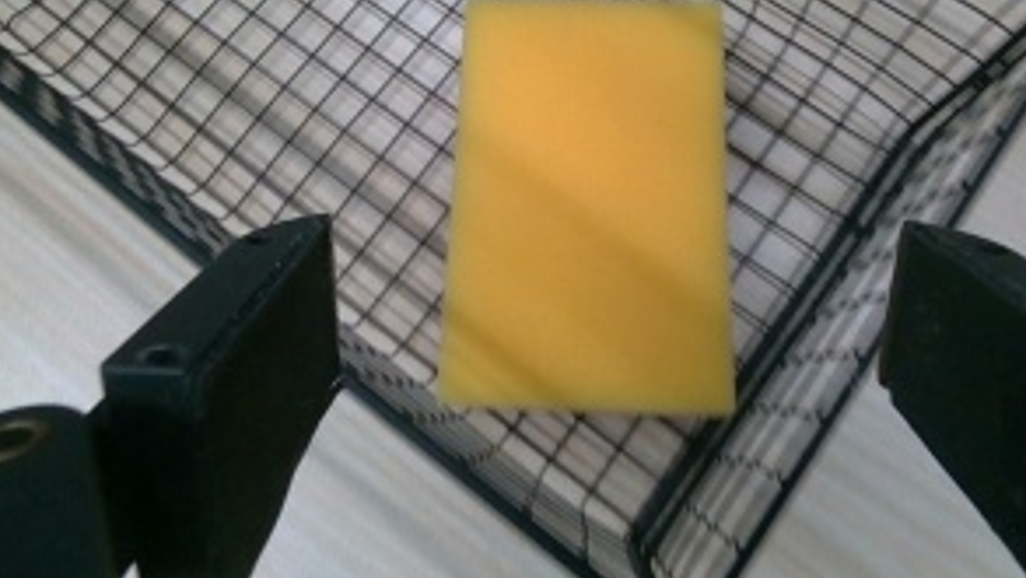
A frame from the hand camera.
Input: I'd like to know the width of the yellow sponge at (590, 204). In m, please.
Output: Something like 0.066 meters.
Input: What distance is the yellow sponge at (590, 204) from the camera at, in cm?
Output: It's 18.5 centimeters away.
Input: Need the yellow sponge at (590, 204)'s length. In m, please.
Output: Best guess, 0.104 meters.
